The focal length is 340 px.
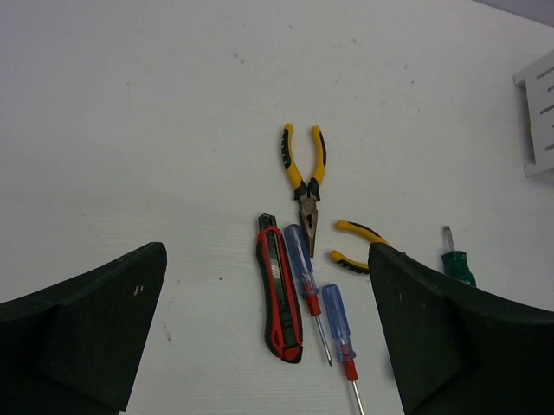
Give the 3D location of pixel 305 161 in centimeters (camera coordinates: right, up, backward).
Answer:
(3.3, 6.3, -41.8)

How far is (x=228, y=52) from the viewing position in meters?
0.428

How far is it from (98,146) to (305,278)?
263 mm

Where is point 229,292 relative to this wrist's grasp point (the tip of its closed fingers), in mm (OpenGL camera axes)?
(-46, -68, -205)

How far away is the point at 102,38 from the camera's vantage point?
38.7 centimetres

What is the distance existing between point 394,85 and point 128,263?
479 mm

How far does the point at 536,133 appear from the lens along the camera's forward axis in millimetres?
512

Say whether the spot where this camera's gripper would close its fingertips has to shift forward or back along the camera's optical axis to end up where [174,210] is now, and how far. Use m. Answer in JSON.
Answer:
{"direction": "forward", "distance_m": 0.211}

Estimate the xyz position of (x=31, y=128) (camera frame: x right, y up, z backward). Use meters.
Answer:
(-0.254, 0.086, -0.342)

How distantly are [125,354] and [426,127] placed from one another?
0.489m

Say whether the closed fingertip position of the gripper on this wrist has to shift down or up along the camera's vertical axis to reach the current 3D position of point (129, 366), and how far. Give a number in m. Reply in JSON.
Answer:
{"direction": "down", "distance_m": 0.036}

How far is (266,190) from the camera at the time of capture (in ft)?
1.294

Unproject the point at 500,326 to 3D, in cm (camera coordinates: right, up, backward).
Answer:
(4.0, -2.1, -6.1)

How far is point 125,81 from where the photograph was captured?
15.01 inches

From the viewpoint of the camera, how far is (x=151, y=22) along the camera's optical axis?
0.409m

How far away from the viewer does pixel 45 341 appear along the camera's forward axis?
7.4 cm

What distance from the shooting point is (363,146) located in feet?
1.468

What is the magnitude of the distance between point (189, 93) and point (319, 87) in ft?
0.564

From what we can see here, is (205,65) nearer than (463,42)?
Yes

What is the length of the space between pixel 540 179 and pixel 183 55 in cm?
55.7

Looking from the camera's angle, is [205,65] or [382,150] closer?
[205,65]

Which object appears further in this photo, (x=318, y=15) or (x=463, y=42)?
(x=463, y=42)

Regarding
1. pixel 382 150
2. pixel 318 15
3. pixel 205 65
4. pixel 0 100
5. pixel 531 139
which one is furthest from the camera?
pixel 531 139

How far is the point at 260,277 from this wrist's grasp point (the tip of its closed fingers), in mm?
225

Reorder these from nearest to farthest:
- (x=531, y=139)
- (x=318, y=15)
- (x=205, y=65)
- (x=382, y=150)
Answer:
(x=205, y=65), (x=382, y=150), (x=318, y=15), (x=531, y=139)

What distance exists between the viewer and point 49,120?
349mm

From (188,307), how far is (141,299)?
0.229 m
